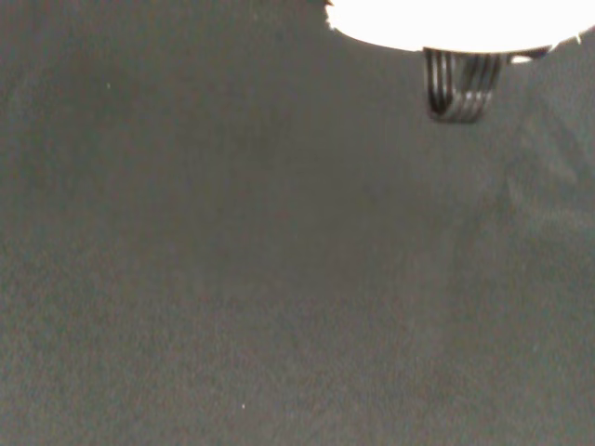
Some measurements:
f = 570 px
camera to point <499, 115> distance pls
In millimetres, please. Roughly is fine. -> Around 278 millimeters.
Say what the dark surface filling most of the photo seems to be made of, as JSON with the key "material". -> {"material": "fabric"}
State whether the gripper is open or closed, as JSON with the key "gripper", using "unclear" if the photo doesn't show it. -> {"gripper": "unclear"}
What is the distance between the camera and the black cloth at <278, 278> (millimetres)? Roughly is fine. -> Around 269 millimeters.
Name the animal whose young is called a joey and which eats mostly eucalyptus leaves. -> The koala
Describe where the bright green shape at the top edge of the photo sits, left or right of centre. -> It's white, not green; right of centre.
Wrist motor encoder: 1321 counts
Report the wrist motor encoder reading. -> 1321 counts
